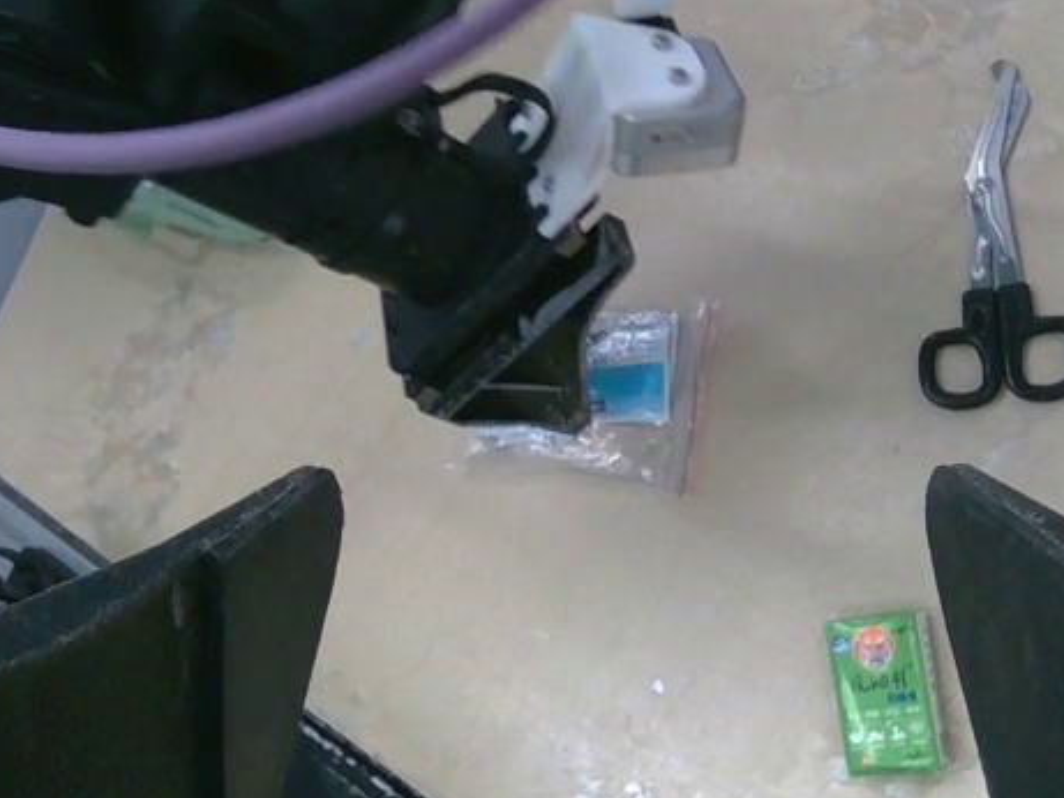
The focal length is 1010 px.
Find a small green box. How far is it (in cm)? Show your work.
Position in the image: (878, 646)
Opposite edges: (875, 617), (895, 772)
Size in the image = √((895 - 875)² + (772 - 617)²) = 156 px
True size ≈ 5.4 cm
Depth = focal length × true size / size in the image = 1010 × 5.4 / 156 = 35.0 cm
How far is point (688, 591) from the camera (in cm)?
42.4
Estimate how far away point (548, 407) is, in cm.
40.3
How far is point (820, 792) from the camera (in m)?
0.381
